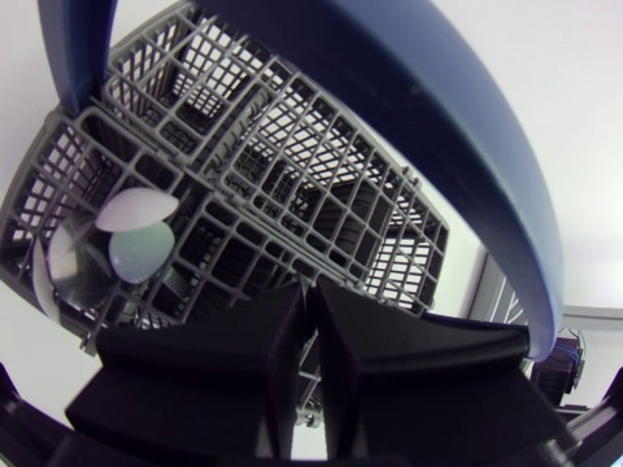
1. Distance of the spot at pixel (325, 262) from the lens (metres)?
Roughly 0.132 metres
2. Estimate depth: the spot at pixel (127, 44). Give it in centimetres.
Roughly 8.0 centimetres
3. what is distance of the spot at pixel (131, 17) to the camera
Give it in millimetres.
Roughly 167 millimetres
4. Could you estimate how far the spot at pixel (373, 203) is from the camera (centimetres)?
Roughly 15.1 centimetres
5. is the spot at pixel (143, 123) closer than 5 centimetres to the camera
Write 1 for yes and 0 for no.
0
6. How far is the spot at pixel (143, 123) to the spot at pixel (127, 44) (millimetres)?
Roughly 37 millimetres
